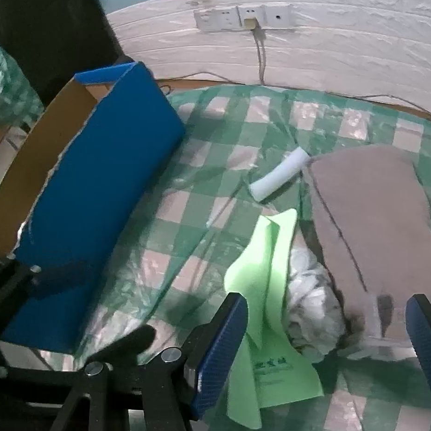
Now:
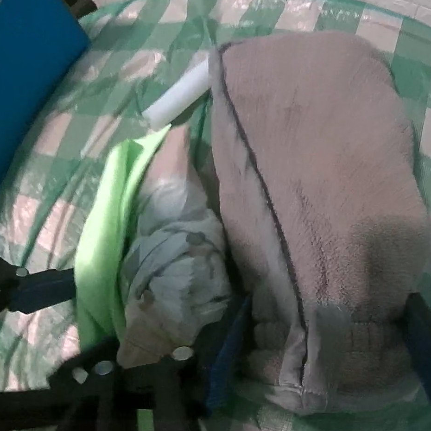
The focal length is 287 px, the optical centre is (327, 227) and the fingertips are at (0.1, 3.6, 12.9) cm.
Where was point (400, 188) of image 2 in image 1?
[429, 244]
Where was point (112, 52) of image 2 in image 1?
[211, 142]
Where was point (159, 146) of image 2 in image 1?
[291, 229]
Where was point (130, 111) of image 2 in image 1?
[243, 195]
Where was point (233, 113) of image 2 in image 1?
[325, 207]
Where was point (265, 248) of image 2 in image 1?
[352, 281]
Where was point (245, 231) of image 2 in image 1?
[341, 273]
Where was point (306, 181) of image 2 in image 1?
[372, 244]
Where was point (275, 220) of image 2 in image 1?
[356, 267]
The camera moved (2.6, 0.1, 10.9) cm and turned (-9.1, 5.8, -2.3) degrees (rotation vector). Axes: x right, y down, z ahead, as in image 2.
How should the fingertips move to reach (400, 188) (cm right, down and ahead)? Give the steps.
In image 1: (429, 244)
Lens distortion: too large to triangulate
Depth ~ 11.9 cm
Right of the camera = (x - centre x) * depth / focal length = (400 - 327) * 11.9 / 287 = 3.0 cm
Down from the camera = (y - centre y) * depth / focal length = (188 - 227) * 11.9 / 287 = -1.6 cm
Offset = (right, down, depth) - fingertips = (3.0, -1.6, 11.9) - (0.1, 3.6, 12.9) = (2.9, -5.2, -1.0) cm
Is that point where the fingertips would close? no
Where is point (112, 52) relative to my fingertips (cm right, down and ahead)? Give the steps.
In image 1: (211, 142)
Lens distortion: too large to triangulate
Depth ~ 15.5 cm
Right of the camera ~ -18.1 cm
Down from the camera ~ -14.8 cm
Offset = (right, down, depth) - fingertips = (-18.1, -14.8, 15.5) - (0.1, 3.6, 12.9) = (-18.2, -18.4, 2.6) cm
Is that point where the fingertips would close? no
